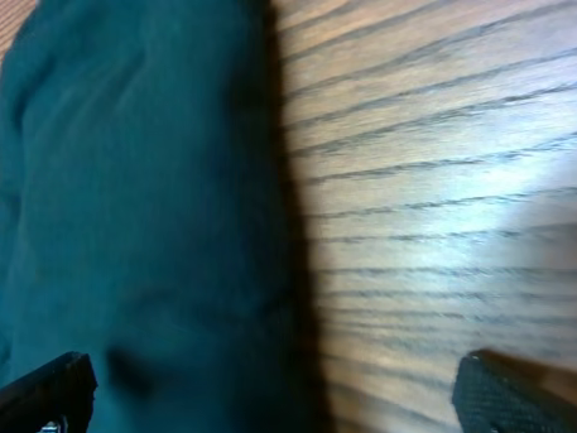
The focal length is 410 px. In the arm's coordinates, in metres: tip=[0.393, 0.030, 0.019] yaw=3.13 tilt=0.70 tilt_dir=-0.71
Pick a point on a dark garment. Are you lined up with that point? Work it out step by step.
Dark garment: at (135, 278)
Spot straight below the gripper: (328, 345)
Gap right in the image ≈ -0.050 m
Gap up in the image ≈ 0.018 m
Image right, in the arm's axes = (cos(yaw), sin(yaw)) = (cos(3.13), sin(3.13)) = (-1.000, 0.012)
Image up, in the arm's axes = (-sin(yaw), cos(yaw)) = (-0.012, -1.000)
Move = gap right × image right + gap up × image up = -0.050 × (-1.000, 0.012) + 0.018 × (-0.012, -1.000) = (0.050, -0.019) m
Target = tip + move = (0.393, 0.030) + (0.050, -0.019) = (0.443, 0.011) m
Length of the move = √(0.050² + (-0.019)²) = 0.053 m
Lined up (within 0.02 m)? 0.053 ≥ 0.02, so no
